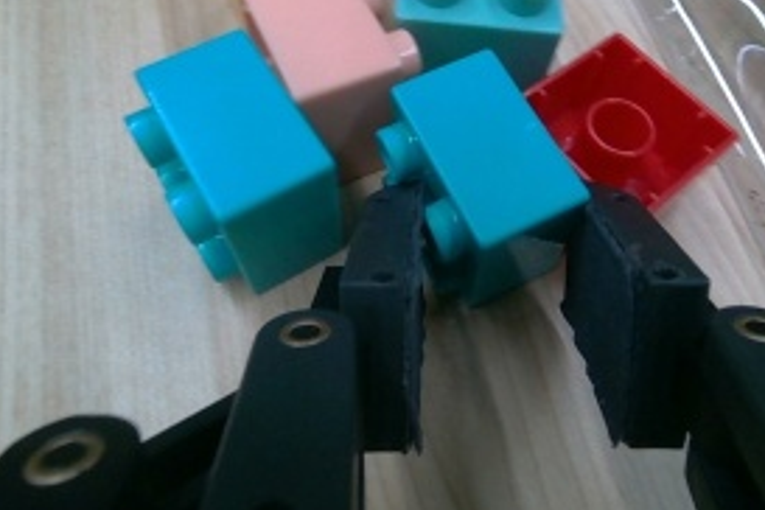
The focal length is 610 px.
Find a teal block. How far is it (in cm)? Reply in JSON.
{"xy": [233, 149], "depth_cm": 9.0}
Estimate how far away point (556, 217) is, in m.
0.081
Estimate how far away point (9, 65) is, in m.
0.131
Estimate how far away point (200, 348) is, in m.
0.107
